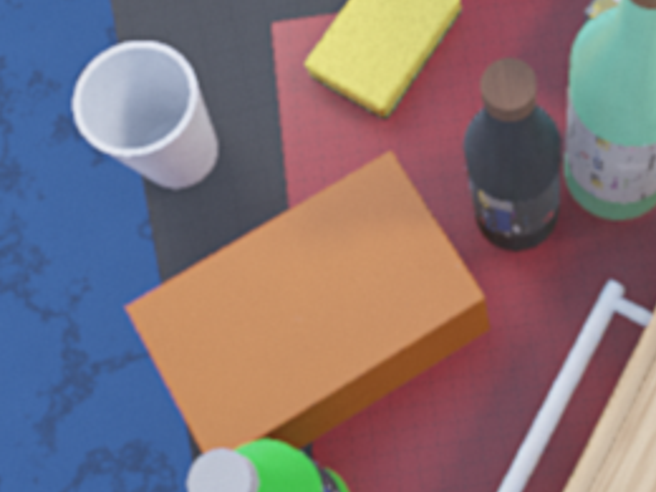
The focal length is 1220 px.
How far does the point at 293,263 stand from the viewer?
774mm

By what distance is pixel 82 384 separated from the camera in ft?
5.064

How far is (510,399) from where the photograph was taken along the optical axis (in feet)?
2.704

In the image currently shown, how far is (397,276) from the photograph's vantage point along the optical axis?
761 millimetres

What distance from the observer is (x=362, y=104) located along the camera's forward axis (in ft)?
2.933

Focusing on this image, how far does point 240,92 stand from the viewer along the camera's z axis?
0.921 m

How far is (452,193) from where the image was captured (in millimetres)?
870

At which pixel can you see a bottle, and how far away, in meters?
(513, 160), 0.696 meters
